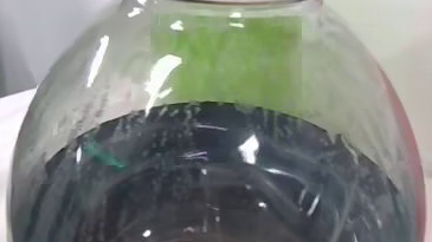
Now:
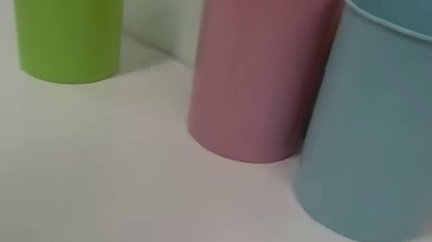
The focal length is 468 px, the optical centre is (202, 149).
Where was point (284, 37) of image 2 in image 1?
out of view
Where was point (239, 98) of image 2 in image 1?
out of view
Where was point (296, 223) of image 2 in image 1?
out of view
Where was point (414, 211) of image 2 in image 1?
out of view
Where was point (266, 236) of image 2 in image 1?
out of view
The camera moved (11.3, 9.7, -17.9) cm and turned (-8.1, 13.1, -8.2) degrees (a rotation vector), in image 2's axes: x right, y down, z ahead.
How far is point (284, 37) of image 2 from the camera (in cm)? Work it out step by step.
In image 1: out of view, so can't triangulate
Depth by eye ≈ 48.0 cm
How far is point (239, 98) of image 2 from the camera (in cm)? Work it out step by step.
In image 1: out of view, so can't triangulate
Depth by eye ≈ 52.7 cm
